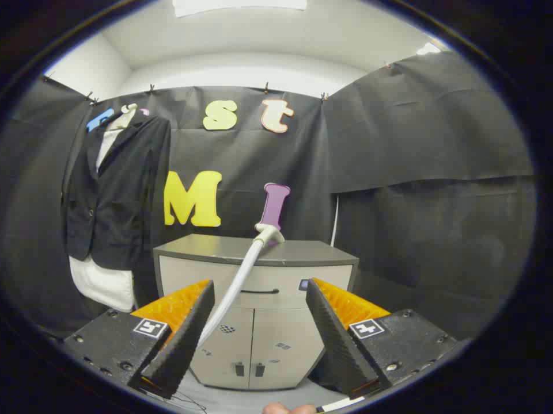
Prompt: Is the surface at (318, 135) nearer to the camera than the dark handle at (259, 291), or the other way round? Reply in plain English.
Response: In the depth comparison of the dark handle at (259, 291) and the surface at (318, 135), the closer one is the dark handle at (259, 291).

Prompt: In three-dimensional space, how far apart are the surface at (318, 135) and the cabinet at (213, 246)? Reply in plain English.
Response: As the crow flies, the surface at (318, 135) to the cabinet at (213, 246) is 923 millimetres.

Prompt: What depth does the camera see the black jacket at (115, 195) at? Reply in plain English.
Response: Relative to the camera, the black jacket at (115, 195) sits at a depth of 407 millimetres.

